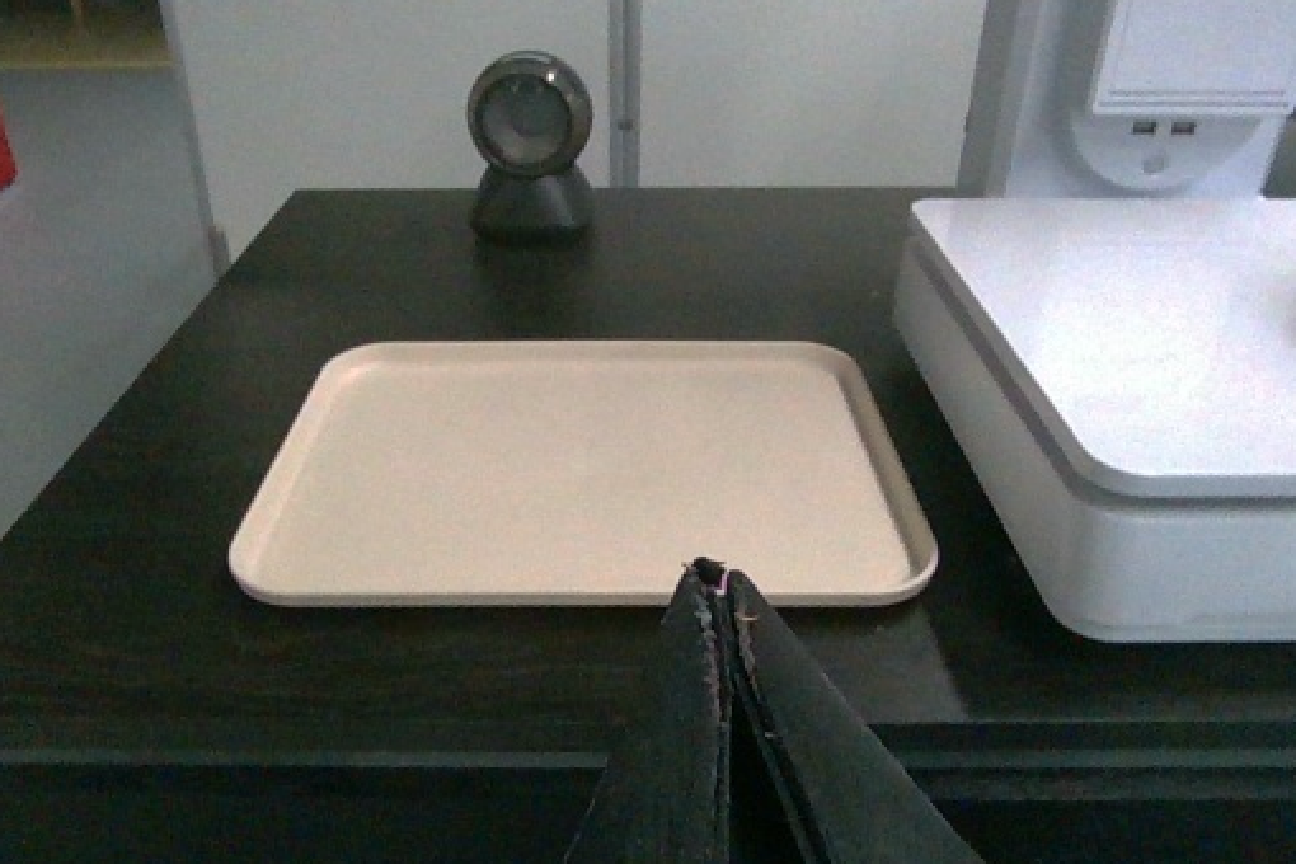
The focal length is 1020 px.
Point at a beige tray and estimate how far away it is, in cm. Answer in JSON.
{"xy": [445, 471], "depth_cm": 51.5}
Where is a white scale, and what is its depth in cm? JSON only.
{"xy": [1162, 67], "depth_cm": 59.3}
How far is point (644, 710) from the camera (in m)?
0.078
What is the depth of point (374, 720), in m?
0.377
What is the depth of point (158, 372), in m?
0.608
